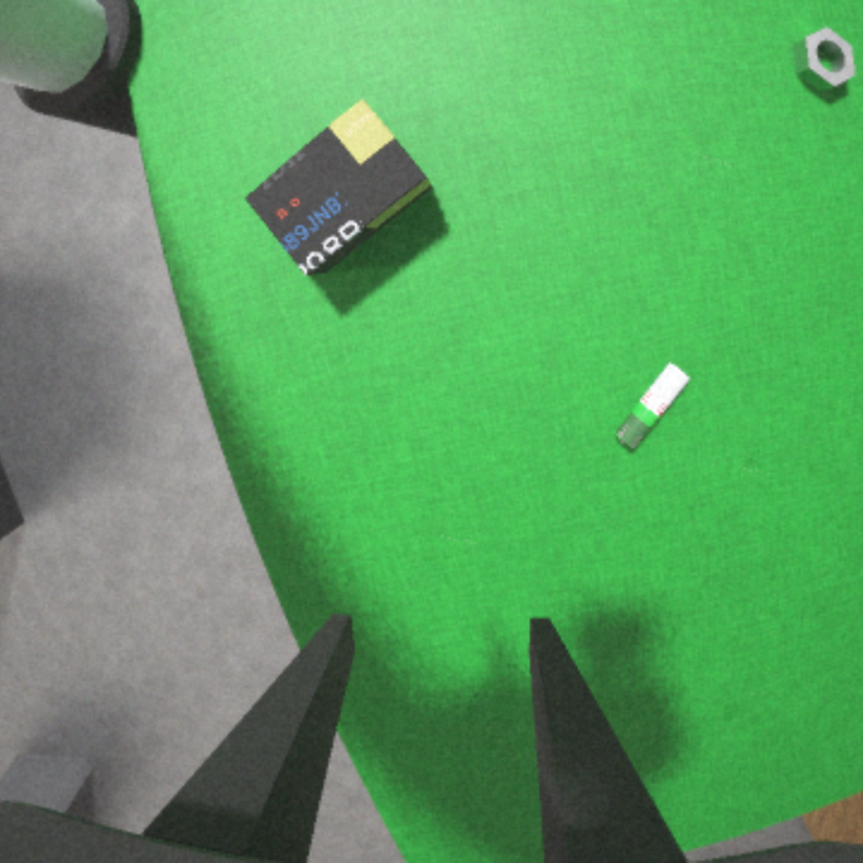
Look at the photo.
Measured left/right from the fingertips, the battery located at (650, 406) sits 10.1 cm to the right.
For alignment with the box located at (339, 190), the direction of travel is left.
The distance between the lens and the battery located at (650, 406) is 33.0 cm.
In the pointing direction, the distance still to close between the jaws and the nut located at (835, 56) is 20.6 cm.
Along the camera's viewing axis, the box located at (339, 190) is 26.7 cm out.
The move that takes the tool tip to pixel (857, 315), in its own frame, is 23.9 cm to the right, 6.2 cm up and 21.5 cm forward.
From the hand's current position, the nut located at (835, 56) is to the right.
